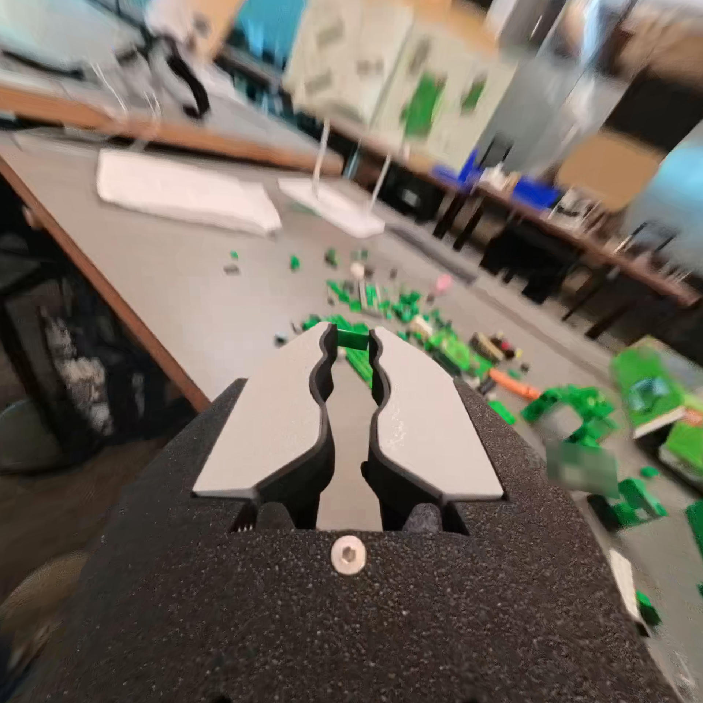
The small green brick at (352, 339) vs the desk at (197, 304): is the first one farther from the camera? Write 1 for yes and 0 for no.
0

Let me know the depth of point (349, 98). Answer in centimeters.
50.7cm.

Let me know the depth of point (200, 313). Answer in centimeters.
28.5cm.

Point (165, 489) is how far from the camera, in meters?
0.062m.

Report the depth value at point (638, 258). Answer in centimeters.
161.7cm.

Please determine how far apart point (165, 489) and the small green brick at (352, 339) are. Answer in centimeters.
8.8cm.

